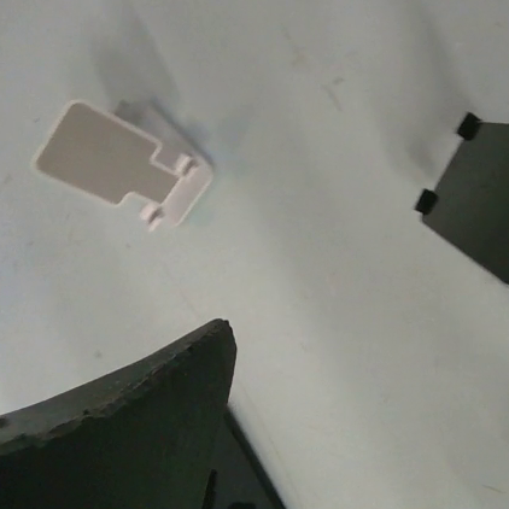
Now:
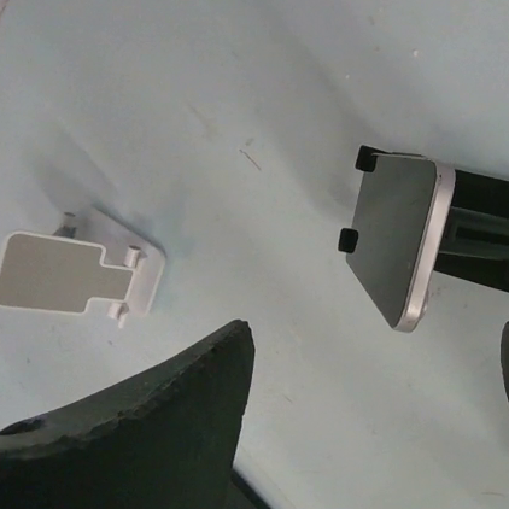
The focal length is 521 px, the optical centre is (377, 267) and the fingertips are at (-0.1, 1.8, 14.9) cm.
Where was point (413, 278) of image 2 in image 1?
out of view
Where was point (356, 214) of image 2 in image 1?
[443, 177]
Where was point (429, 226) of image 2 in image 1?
out of view
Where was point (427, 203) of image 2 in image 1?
out of view
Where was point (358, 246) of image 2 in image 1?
[436, 210]
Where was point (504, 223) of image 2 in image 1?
out of view
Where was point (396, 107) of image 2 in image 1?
[500, 87]
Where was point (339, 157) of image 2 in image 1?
[427, 120]
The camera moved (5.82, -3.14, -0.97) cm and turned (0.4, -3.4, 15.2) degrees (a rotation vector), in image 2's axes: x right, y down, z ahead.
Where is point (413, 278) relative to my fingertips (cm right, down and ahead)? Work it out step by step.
Same point in image 1: out of view, so can't triangulate
Depth by eye ~ 20.1 cm
Right of the camera = (x - centre x) * depth / focal length = (413 - 377) * 20.1 / 521 = 1.4 cm
Down from the camera = (y - centre y) * depth / focal length = (278 - 267) * 20.1 / 521 = 0.4 cm
Offset = (right, down, depth) - fingertips = (1.4, 0.4, 20.1) - (-0.1, 1.8, 14.9) = (1.5, -1.4, 5.2) cm
Between the fingers? no
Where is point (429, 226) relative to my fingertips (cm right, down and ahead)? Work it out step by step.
Same point in image 1: out of view, so can't triangulate
Depth by eye ~ 19.7 cm
Right of the camera = (x - centre x) * depth / focal length = (429 - 377) * 19.7 / 521 = 2.0 cm
Down from the camera = (y - centre y) * depth / focal length = (226 - 267) * 19.7 / 521 = -1.6 cm
Offset = (right, down, depth) - fingertips = (2.0, -1.6, 19.7) - (-0.1, 1.8, 14.9) = (2.1, -3.4, 4.8) cm
Between the fingers? no
